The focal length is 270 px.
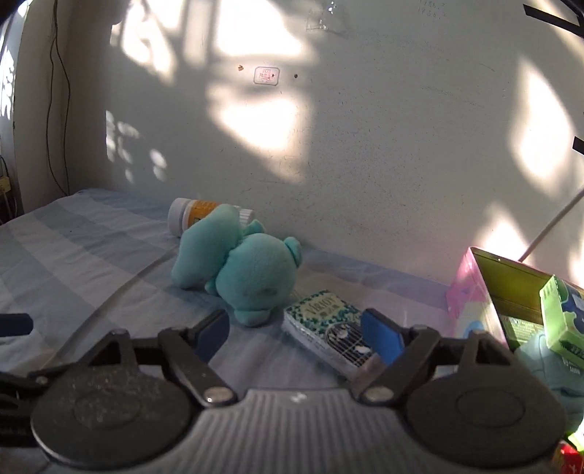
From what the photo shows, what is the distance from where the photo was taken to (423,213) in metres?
0.32

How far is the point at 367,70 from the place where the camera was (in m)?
0.26

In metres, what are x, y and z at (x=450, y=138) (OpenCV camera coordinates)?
(0.179, -0.132, 0.263)

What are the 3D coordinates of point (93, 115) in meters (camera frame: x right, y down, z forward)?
(-0.433, -0.285, 0.398)

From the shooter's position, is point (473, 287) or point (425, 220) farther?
point (425, 220)

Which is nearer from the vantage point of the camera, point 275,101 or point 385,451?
point 385,451

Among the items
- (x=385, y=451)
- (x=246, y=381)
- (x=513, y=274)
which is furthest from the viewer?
(x=513, y=274)

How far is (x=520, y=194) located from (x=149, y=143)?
567mm

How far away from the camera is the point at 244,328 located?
21.8cm

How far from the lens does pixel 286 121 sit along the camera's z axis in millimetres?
316

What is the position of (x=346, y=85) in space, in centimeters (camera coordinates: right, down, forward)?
(5.6, -19.4, 27.5)

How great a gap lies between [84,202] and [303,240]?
41.9 cm

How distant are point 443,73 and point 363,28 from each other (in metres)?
0.11

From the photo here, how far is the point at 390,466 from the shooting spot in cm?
3.5

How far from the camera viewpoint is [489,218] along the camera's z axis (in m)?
0.29

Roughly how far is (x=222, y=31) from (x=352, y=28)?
0.18 metres

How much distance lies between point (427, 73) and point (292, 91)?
16.6cm

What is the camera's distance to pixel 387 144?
0.960ft

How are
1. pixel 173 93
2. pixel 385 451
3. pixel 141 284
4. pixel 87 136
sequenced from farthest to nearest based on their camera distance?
pixel 87 136 → pixel 173 93 → pixel 141 284 → pixel 385 451

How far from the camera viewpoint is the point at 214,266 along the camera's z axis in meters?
0.23

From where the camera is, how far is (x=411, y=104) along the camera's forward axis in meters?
0.26

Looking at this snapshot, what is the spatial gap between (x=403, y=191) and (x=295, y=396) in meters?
0.31

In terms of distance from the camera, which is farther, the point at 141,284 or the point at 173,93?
the point at 173,93
